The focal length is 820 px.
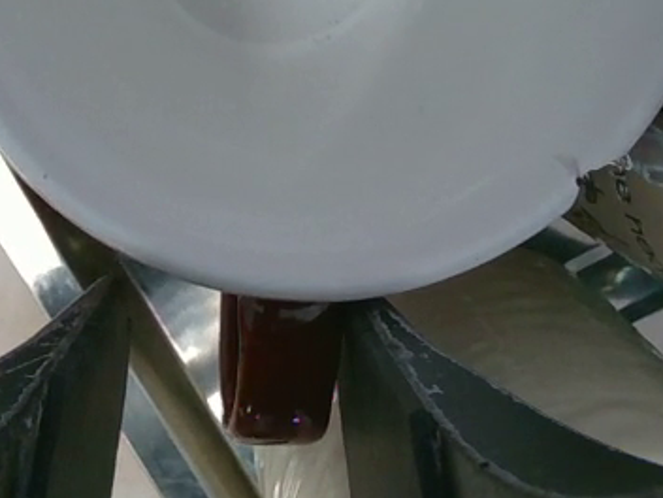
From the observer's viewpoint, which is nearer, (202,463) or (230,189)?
(230,189)

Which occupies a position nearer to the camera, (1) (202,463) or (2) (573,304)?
(2) (573,304)

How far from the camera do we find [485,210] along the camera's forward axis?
116 millimetres

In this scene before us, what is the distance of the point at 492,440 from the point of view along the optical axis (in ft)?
0.27

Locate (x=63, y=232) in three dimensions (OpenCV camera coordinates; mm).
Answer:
(-64, -4, 191)

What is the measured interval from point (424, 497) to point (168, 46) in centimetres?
8.3

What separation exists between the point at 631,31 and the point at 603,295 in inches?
4.46

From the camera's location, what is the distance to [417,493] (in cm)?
7.7

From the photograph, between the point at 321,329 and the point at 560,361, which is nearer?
the point at 321,329

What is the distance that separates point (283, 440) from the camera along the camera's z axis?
0.464 ft

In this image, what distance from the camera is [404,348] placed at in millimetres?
108

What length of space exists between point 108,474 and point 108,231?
0.04 m

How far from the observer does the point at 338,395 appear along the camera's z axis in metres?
0.14

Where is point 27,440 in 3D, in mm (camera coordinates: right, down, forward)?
(-29, 18, 78)

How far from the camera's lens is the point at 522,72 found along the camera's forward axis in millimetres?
126

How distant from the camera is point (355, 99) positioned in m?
0.13

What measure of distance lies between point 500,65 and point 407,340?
47 millimetres
